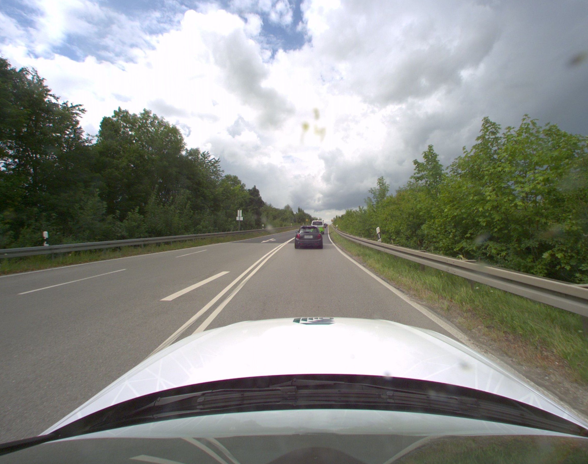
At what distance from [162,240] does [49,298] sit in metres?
10.00

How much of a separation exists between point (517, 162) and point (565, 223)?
2.60m

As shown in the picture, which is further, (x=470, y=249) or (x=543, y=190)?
(x=470, y=249)

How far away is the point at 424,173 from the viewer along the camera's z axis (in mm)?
9111

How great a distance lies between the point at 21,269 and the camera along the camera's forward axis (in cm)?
937

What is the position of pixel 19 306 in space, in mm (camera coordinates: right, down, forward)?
(-5462, 1466, 5418)

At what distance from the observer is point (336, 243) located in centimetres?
1927

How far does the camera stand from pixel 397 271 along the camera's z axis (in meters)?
6.85

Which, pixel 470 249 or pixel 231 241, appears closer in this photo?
pixel 470 249

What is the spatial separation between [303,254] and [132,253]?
29.1ft

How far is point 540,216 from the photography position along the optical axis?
229 inches

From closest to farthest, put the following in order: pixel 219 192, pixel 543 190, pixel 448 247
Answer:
pixel 543 190
pixel 448 247
pixel 219 192

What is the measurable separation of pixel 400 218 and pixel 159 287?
33.2 ft

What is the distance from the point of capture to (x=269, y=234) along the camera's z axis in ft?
107

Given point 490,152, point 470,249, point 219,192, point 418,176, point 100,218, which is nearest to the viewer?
point 490,152

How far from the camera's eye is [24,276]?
861 centimetres

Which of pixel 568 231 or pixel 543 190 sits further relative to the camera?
pixel 568 231

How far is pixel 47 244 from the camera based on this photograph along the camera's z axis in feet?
34.7

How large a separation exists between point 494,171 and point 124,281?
992cm

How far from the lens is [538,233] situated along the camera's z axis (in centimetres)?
498

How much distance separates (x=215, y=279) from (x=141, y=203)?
18.3 m

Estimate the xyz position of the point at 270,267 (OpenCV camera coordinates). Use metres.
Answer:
(-0.84, 1.24, 9.08)

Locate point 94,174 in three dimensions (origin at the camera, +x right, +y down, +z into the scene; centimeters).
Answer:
(-1363, -392, 1794)
